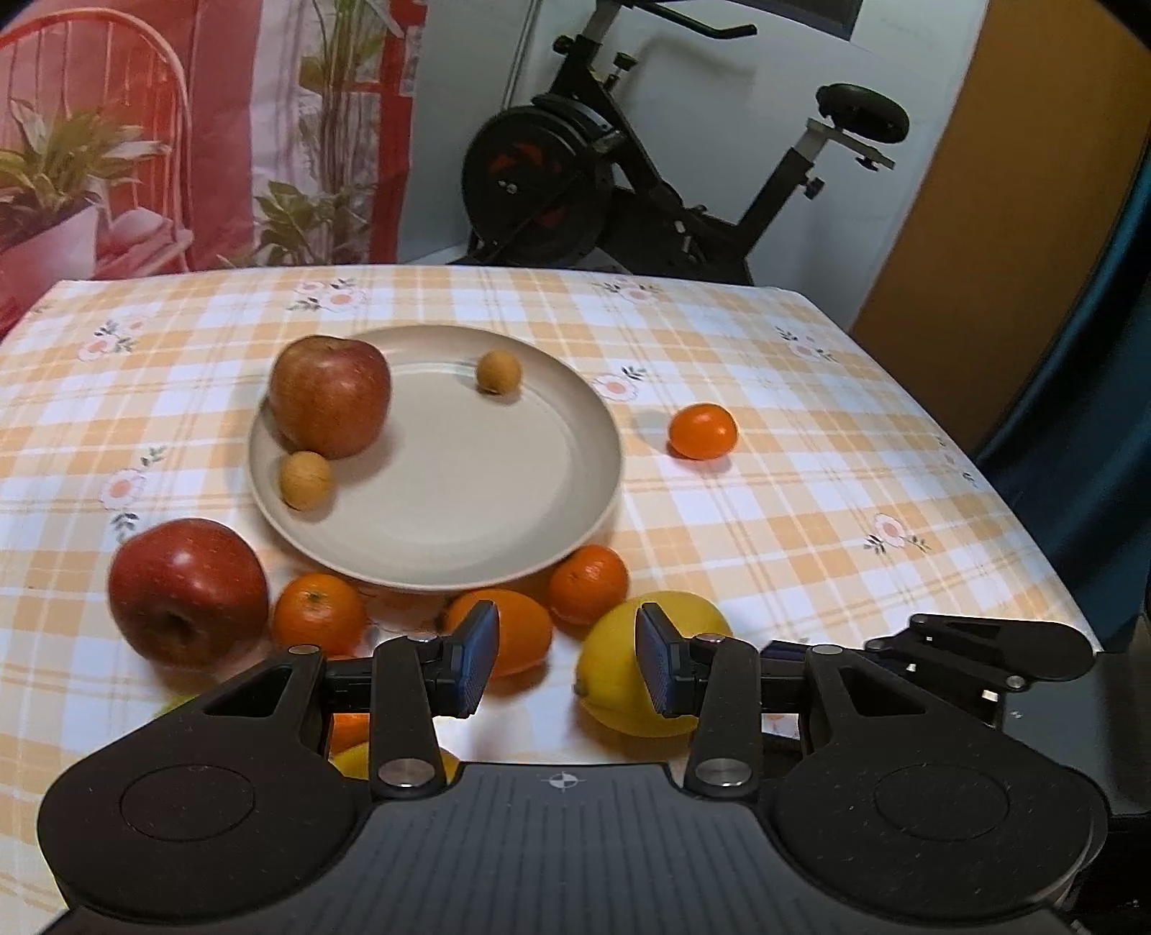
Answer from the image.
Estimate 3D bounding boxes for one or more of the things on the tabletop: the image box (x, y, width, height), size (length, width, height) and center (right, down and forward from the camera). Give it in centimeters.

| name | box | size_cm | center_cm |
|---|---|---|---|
| yellow round fruit | [279, 451, 55, 60] | [2.4, 2.2, 2.9] | [-12.6, 1.1, 23.2] |

